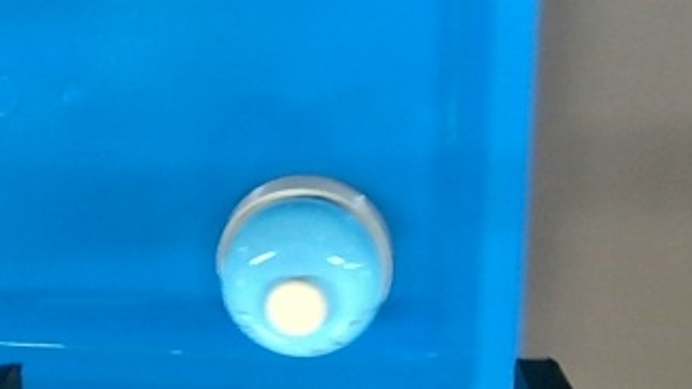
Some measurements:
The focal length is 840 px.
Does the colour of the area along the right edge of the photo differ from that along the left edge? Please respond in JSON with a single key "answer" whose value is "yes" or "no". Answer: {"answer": "yes"}
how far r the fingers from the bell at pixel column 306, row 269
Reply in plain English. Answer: roughly 12.1 centimetres
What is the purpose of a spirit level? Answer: A spirit level is used to check whether a surface is truly horizontal or vertical.
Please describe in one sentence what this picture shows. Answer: A light blue domed object with a pale round button and a greyish rim rests on a bright blue surface, beside a plain brownish-grey area.
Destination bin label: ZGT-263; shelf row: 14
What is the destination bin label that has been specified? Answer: The destination bin label is ZGT-263.
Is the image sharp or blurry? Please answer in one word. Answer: Blurry
